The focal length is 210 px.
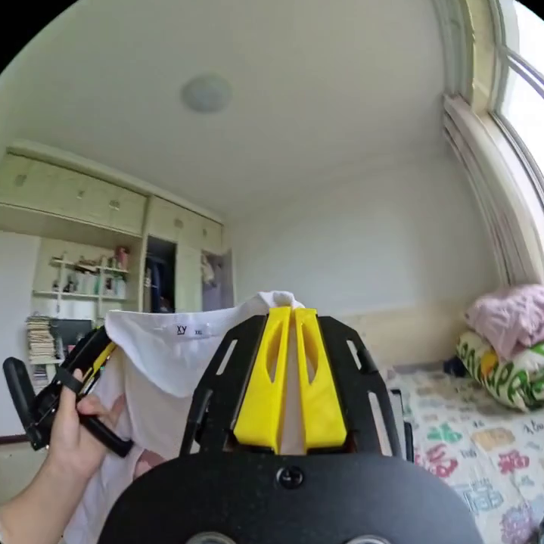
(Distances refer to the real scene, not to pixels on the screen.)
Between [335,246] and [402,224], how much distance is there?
1.072 m

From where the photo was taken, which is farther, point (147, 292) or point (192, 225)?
point (192, 225)

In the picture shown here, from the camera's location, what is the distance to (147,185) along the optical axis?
134.08 inches

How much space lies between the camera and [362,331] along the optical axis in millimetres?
2666

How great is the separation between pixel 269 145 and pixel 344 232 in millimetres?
1734

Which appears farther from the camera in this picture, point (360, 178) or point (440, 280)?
point (360, 178)

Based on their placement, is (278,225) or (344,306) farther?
(278,225)

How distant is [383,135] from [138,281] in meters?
4.352

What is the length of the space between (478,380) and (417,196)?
8.498 feet

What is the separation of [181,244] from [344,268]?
292.8 cm

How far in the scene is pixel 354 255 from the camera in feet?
10.134

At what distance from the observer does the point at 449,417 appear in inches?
34.27

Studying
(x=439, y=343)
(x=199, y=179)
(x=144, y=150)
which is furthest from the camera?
(x=199, y=179)

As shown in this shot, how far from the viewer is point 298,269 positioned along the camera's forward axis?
11.729 ft

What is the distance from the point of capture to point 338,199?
3403 millimetres

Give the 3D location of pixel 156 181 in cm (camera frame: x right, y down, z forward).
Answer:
(-203.5, -164.6, 342.0)

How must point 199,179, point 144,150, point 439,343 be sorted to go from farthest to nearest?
point 199,179 → point 144,150 → point 439,343

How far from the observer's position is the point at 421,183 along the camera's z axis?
2640 mm

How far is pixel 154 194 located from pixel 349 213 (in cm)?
335.3

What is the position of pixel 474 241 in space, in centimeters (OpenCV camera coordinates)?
(268.5, -57.0, 208.9)

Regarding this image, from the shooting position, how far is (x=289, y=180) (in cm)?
371.0

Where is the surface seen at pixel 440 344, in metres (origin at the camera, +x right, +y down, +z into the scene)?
(2.209, 0.856, 2.128)

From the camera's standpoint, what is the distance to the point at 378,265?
9.367ft
